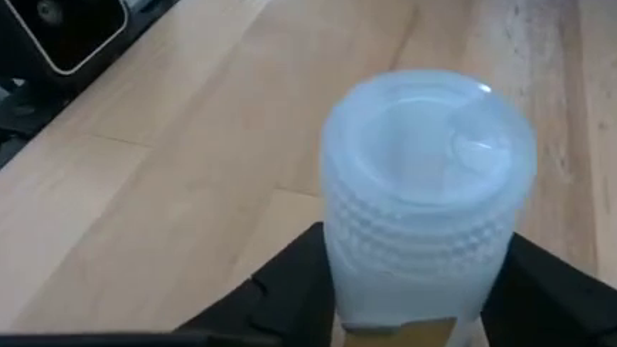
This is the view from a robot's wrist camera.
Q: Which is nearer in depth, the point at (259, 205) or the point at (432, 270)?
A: the point at (432, 270)
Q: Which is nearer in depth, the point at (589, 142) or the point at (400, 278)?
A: the point at (400, 278)
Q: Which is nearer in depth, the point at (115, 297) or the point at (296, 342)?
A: the point at (296, 342)
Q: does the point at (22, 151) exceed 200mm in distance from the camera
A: no
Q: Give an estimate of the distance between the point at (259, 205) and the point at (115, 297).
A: about 44mm
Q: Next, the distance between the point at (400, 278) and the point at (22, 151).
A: about 149mm
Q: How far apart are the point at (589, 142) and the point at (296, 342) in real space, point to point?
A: about 126mm
